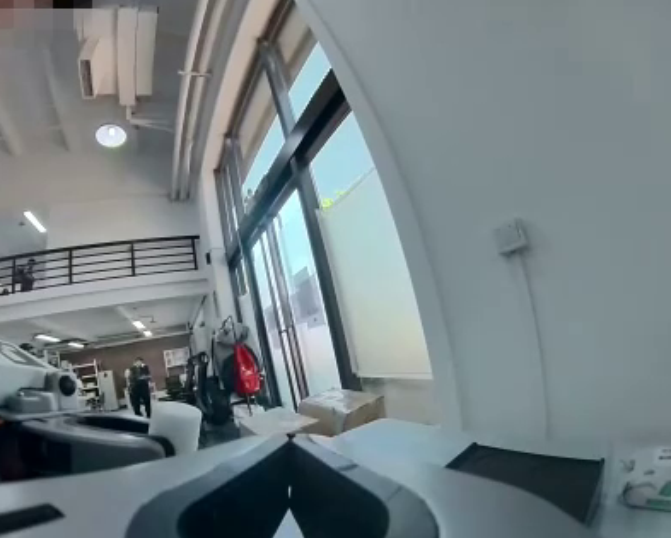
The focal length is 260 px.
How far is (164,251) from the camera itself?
14.529 ft

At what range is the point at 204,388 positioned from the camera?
2.837m

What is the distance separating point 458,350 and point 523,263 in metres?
0.354

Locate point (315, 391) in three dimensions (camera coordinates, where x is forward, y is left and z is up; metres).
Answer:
(2.264, 0.174, -1.166)

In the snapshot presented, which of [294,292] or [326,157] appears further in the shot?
[294,292]

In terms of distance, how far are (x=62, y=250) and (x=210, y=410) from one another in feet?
13.910

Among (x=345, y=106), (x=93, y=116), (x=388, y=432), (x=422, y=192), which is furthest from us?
(x=93, y=116)

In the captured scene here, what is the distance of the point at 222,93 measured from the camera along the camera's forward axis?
3.265m

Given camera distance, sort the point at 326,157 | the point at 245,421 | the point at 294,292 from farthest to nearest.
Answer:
the point at 294,292, the point at 326,157, the point at 245,421

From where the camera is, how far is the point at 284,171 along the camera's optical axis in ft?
7.639

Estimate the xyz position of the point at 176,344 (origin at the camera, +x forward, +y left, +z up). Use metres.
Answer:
(4.628, 3.341, -1.517)

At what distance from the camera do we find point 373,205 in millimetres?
1639

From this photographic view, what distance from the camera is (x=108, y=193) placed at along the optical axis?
154.05 inches

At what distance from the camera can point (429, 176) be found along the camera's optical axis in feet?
3.025

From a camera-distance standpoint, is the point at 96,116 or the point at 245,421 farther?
the point at 96,116

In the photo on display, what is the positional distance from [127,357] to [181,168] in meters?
4.055

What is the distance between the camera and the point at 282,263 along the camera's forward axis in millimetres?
2684

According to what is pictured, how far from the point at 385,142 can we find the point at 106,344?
19.638 ft

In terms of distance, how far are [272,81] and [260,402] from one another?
3.863m

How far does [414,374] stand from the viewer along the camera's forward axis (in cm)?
140.9

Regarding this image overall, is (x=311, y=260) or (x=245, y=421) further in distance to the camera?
(x=311, y=260)

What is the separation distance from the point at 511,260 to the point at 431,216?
0.318 metres

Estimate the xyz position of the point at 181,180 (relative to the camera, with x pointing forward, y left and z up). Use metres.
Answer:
(4.651, 3.031, 1.916)
